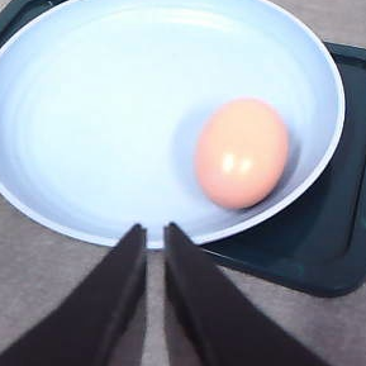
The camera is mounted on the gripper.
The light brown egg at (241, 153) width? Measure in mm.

around 43 mm

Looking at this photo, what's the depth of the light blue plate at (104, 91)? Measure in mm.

around 344 mm

